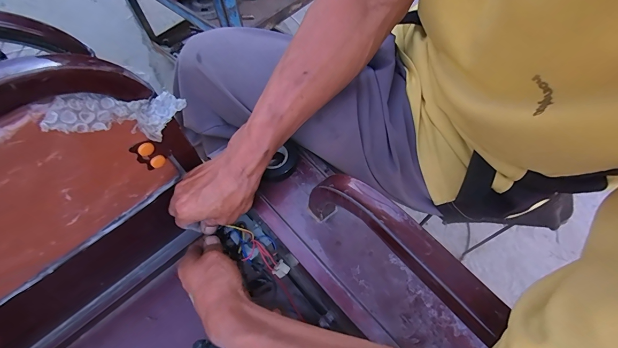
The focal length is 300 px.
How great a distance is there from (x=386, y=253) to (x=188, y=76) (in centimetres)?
35.0

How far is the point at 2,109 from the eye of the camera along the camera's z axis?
0.213 m

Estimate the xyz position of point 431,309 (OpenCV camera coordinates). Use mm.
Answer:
(132, 146, 320)

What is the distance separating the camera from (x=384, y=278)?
1.098 ft

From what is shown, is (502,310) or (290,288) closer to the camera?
(502,310)

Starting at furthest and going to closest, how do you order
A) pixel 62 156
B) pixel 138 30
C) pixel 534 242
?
pixel 138 30
pixel 534 242
pixel 62 156

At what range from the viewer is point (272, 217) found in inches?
14.54

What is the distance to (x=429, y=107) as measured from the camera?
0.380m

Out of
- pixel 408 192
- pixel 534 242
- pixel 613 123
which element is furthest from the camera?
pixel 534 242

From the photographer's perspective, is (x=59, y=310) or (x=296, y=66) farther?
(x=59, y=310)

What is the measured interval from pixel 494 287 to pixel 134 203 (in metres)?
0.936

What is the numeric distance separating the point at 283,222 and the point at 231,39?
0.251 m

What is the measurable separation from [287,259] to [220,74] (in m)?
0.271

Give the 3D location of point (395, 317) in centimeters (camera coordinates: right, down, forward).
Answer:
(9.2, 15.2, 31.6)

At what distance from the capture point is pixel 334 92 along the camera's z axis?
0.346 metres

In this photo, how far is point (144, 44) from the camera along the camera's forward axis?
4.171 ft

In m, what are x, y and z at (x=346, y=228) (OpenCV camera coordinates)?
(0.046, 0.067, 0.366)

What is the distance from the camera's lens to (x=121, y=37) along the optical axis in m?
1.279

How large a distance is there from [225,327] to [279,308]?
21.2cm

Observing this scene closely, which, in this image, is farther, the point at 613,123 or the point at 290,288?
the point at 290,288

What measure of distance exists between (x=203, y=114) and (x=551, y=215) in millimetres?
608

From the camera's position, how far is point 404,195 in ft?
1.318

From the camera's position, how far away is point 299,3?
82.5 centimetres
